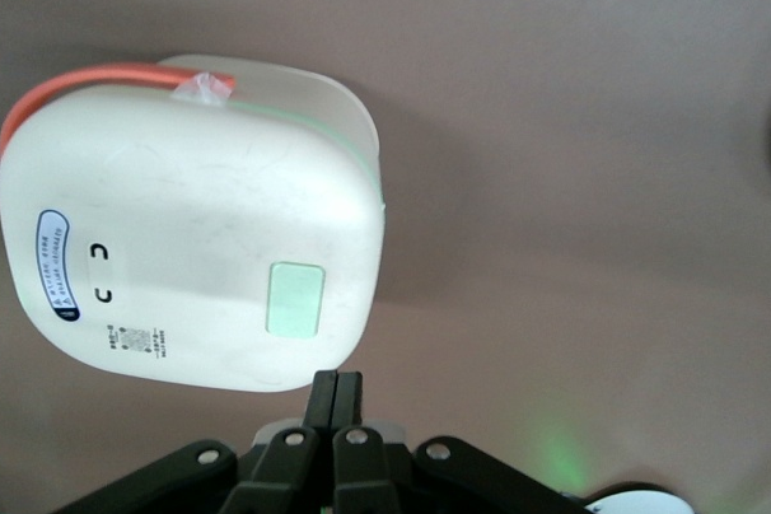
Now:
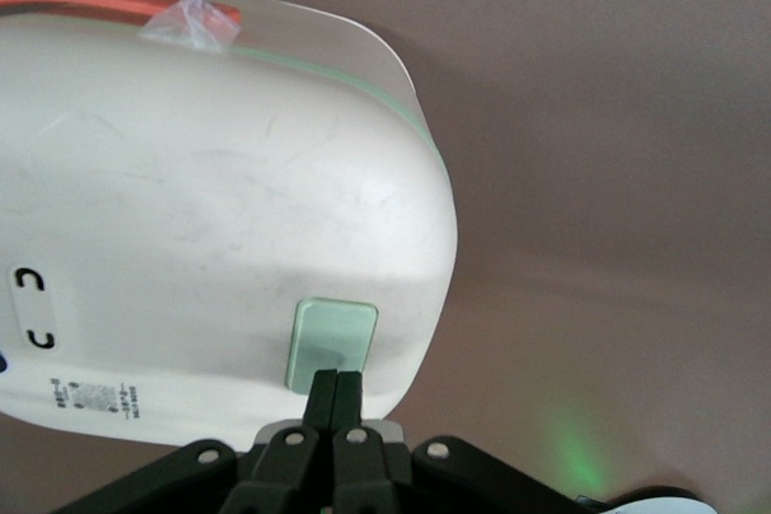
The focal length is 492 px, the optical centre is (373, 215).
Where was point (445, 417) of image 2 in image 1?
[429, 411]
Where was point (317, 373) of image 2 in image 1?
on the gripper
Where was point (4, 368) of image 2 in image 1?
[77, 317]
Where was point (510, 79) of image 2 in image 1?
[455, 116]
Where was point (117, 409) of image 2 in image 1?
[151, 349]
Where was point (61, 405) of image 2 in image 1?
[113, 346]
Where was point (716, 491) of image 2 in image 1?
[689, 486]
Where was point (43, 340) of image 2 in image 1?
[105, 295]
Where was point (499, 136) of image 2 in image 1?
[450, 161]
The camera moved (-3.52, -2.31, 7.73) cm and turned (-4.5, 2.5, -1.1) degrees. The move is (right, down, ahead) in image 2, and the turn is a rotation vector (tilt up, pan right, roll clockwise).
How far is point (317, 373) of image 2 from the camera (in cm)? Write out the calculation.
Same point in image 1: it moves with the camera, so can't triangulate
Depth ~ 14.7 cm
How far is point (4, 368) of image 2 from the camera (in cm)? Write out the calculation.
Same point in image 1: (77, 317)
Lens distortion: small
Without the rotation = (77, 317) rotated by (4.5, -2.5, 1.1) degrees = (49, 274)
Shift in y = 274 - 368 = -94 px
Pixels from centre = 274 - 215 = 59 px
Depth = (focal length * move down - pixels from centre * move ahead) / shift = (492 * (-2.31) - 59 * 7.73) / (-94) = (-1136.52 - 456.07) / (-94) = -1592.59 / (-94) = 16.9 cm
